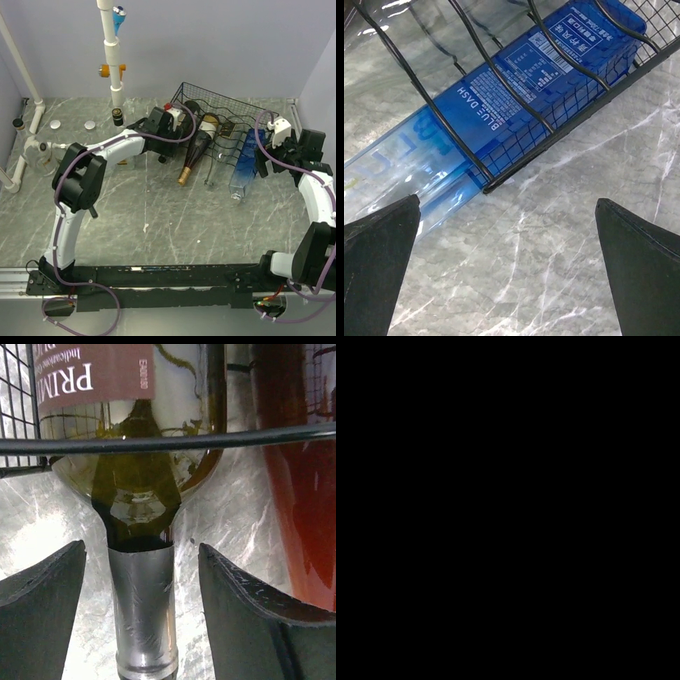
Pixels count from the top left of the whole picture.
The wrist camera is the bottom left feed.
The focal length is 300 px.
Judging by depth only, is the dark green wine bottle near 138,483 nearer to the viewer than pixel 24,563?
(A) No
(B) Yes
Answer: (B) Yes
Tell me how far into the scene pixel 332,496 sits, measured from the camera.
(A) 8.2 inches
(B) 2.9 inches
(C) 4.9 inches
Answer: (C) 4.9 inches
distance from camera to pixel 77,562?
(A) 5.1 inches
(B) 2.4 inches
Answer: (A) 5.1 inches
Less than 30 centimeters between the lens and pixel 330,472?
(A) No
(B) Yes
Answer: (B) Yes
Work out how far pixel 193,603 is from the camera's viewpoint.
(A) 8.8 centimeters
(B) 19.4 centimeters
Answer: (B) 19.4 centimeters
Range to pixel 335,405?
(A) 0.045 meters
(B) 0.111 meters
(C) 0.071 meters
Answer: (B) 0.111 meters
